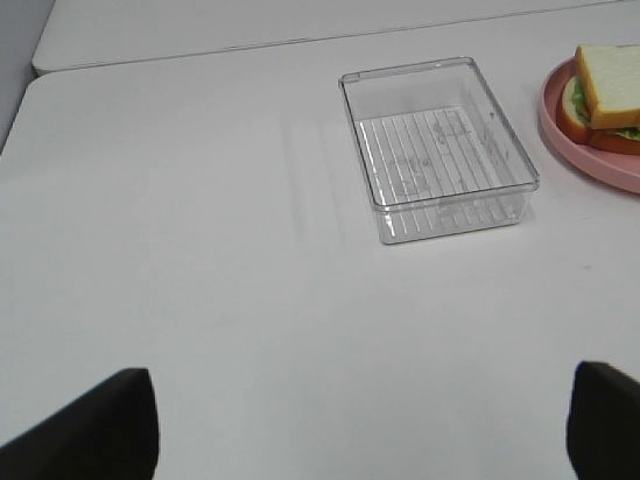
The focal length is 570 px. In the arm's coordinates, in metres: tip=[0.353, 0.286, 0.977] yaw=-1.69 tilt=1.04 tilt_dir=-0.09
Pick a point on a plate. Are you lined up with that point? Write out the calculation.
Plate: pixel (634, 174)
Where the gripper would land if lowered vertically: below the picture
Offset right in the picture ≈ 0.224 m
Offset up in the picture ≈ 0.303 m
Picture right, in the arm's axes = (cos(yaw), sin(yaw)) = (cos(-1.69), sin(-1.69)) = (-0.119, -0.993)
Picture up, in the arm's axes = (-sin(yaw), cos(yaw)) = (0.993, -0.119)
Move = offset right × picture right + offset up × picture up = 0.224 × (-0.119, -0.993) + 0.303 × (0.993, -0.119) = (0.274, -0.258) m
Target = tip + move = (0.353, 0.286) + (0.274, -0.258) = (0.627, 0.028) m
Distance to move = √(0.274² + (-0.258)²) = 0.376 m
Lined up (within 0.02 m)? 0.376 ≥ 0.02, so no
